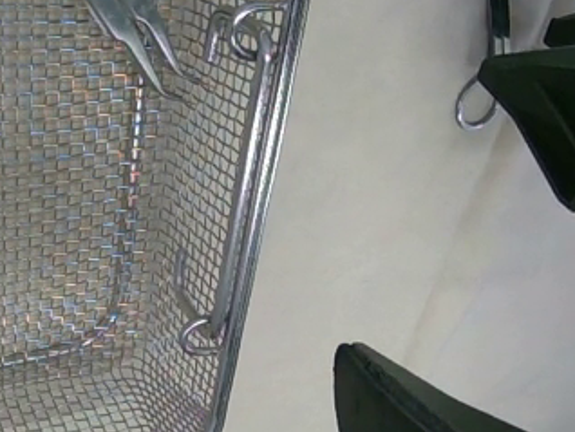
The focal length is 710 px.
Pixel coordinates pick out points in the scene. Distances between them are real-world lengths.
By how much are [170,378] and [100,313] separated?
0.042 metres

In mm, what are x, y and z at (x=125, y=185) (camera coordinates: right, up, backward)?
(-64, 12, -279)

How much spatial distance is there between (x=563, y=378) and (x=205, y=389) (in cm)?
37.8

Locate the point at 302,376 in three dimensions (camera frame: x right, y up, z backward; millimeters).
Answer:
(8, -89, -396)

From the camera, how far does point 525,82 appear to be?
0.324 meters

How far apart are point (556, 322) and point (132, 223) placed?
1.131ft

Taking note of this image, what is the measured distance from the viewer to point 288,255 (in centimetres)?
34.9

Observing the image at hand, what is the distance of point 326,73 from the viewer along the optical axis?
0.314 m

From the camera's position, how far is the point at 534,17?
36.8 cm

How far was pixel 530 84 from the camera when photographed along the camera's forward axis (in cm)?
32.1

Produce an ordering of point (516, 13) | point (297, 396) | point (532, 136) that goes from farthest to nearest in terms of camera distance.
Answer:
point (297, 396) → point (516, 13) → point (532, 136)

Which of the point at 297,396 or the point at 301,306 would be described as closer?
the point at 301,306

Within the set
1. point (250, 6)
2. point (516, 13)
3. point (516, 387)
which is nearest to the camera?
point (250, 6)

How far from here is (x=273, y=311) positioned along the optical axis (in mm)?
360

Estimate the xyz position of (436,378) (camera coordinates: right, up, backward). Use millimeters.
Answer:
(94, -105, -469)

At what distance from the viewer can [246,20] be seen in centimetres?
21.6

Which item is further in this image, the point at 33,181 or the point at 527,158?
the point at 527,158

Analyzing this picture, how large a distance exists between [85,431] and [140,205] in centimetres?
9.8

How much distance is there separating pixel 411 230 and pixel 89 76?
201 millimetres

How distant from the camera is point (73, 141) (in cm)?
26.0

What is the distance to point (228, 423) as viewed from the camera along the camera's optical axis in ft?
1.258

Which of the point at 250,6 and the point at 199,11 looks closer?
the point at 250,6

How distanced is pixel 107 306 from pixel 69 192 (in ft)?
0.194
